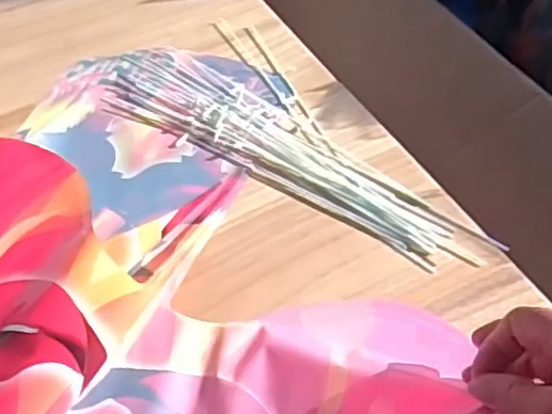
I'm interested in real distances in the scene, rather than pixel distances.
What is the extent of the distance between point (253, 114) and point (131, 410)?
0.289m

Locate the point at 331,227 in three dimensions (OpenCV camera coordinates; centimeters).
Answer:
(4.3, 1.6, 49.5)

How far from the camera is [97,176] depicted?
54.7 centimetres

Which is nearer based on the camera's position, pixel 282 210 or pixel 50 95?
pixel 282 210

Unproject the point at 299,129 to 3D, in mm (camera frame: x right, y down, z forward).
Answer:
(21, -70, 577)

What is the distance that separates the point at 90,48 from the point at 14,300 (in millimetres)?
341

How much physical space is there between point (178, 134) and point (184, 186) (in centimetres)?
6.2

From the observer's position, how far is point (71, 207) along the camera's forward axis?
49.4 cm

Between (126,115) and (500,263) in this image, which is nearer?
(500,263)

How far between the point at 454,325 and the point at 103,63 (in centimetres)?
43.4

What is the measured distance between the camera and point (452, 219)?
501 mm

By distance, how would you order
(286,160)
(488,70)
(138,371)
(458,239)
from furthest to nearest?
(488,70) > (286,160) > (458,239) > (138,371)

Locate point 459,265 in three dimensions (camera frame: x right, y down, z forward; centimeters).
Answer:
(13.6, 4.3, 47.2)

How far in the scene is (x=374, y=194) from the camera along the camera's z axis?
0.516m

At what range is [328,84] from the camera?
61.5cm

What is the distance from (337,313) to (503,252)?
0.447ft

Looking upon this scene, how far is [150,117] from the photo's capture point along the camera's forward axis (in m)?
0.598

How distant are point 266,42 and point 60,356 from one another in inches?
15.54

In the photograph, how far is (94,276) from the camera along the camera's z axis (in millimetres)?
440

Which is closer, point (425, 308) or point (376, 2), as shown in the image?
point (425, 308)

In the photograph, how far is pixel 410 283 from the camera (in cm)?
46.4

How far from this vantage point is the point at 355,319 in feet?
1.462

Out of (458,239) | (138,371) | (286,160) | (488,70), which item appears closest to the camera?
(138,371)
